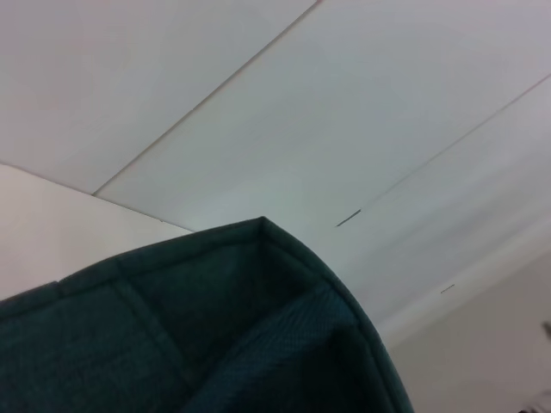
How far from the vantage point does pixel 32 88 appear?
363mm

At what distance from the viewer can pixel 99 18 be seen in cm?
34.3

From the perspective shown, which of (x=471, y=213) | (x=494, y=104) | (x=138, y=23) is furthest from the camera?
(x=471, y=213)

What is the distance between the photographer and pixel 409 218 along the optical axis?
85.4 cm

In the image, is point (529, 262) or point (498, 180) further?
point (529, 262)

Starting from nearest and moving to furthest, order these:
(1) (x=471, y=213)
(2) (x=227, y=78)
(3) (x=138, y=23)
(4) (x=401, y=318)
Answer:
(3) (x=138, y=23) < (2) (x=227, y=78) < (1) (x=471, y=213) < (4) (x=401, y=318)

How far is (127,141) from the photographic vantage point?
44.2 cm

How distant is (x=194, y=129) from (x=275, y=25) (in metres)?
0.116

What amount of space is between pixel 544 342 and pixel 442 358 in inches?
11.62

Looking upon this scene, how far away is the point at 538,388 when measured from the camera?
1.543 m

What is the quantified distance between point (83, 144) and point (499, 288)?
4.907 feet

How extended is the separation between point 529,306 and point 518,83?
114.3 cm

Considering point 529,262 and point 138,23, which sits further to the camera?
point 529,262

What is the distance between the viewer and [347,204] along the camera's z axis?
71.4 centimetres

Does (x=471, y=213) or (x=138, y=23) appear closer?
(x=138, y=23)

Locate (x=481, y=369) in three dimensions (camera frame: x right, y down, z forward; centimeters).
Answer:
(64.1, 48.7, 160.6)

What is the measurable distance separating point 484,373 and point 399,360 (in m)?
0.249

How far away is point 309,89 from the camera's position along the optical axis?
0.484 meters

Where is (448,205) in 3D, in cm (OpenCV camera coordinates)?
(29.6, -0.7, 87.8)

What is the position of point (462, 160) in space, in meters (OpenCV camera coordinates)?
(0.276, -0.070, 0.758)

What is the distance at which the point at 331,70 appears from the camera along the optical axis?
1.561ft

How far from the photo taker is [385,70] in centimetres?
51.0

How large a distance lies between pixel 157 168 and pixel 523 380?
1.473 meters
